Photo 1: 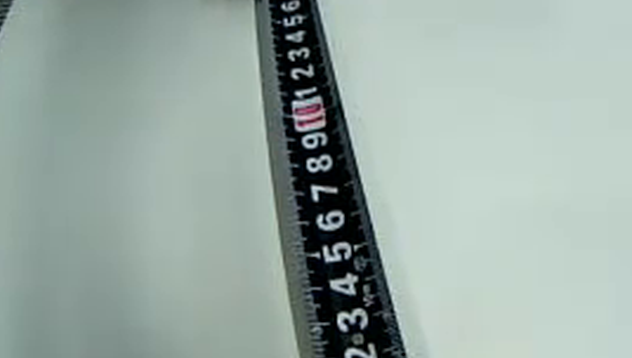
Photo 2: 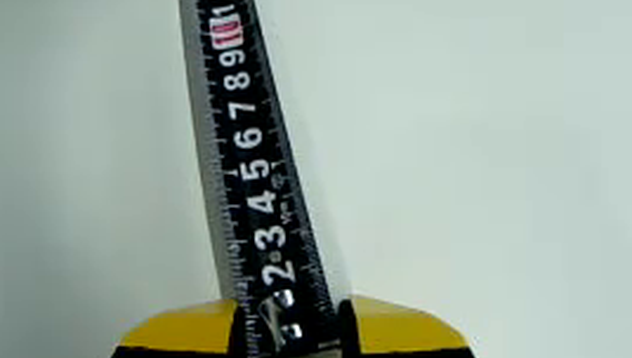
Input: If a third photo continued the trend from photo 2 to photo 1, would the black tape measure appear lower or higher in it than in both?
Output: lower
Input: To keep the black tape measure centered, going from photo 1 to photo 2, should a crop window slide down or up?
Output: up
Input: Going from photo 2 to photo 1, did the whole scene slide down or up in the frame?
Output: down
